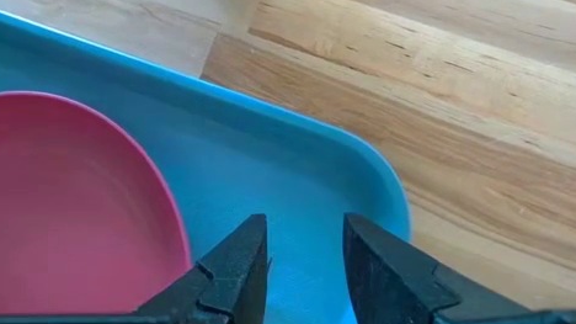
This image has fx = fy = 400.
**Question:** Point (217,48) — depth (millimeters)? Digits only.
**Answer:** 293

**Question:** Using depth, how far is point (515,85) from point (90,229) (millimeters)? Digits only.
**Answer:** 317

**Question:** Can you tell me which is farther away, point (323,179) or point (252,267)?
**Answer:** point (323,179)

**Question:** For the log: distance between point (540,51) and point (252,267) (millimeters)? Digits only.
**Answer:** 282

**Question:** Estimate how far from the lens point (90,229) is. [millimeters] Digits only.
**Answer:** 290

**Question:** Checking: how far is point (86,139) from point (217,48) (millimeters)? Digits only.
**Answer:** 114

